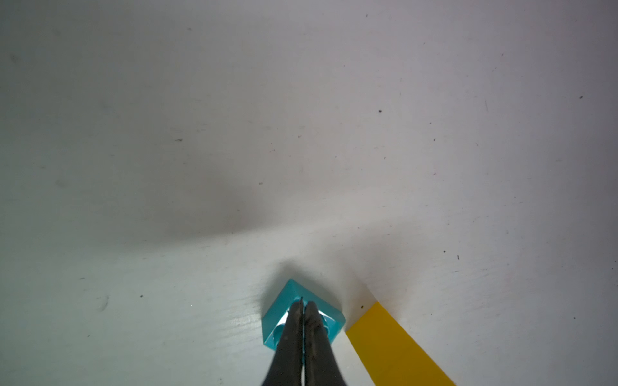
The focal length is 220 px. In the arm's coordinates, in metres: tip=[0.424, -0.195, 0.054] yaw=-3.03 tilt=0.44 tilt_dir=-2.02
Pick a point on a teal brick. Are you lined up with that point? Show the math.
Teal brick: pixel (277, 314)
Going straight down, the gripper lands at: (288, 266)
Gap right in the picture ≈ -0.009 m
Gap up in the picture ≈ -0.023 m
Picture right, in the arm's axes = (cos(yaw), sin(yaw)) = (cos(-3.03), sin(-3.03)) = (-0.994, -0.111)
Picture up, in the arm's axes = (-sin(yaw), cos(yaw)) = (0.111, -0.994)
Move = gap right × picture right + gap up × picture up = -0.009 × (-0.994, -0.111) + (-0.023) × (0.111, -0.994) = (0.006, 0.024) m
New position = tip + move = (0.424, -0.195) + (0.006, 0.024) = (0.430, -0.171) m
Length of the move = √(0.006² + 0.024²) = 0.025 m
Lined up (within 0.02 m)? 0.025 ≥ 0.02, so no
